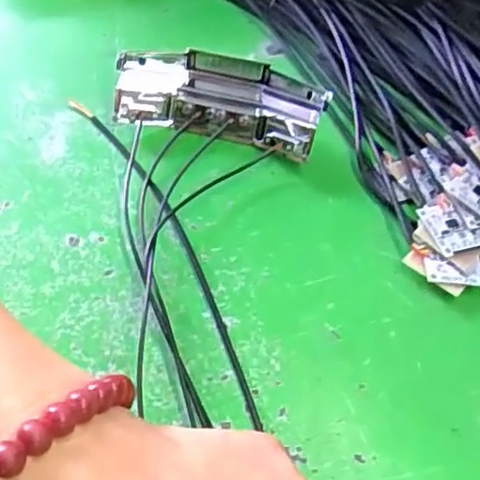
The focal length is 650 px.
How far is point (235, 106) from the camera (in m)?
0.301
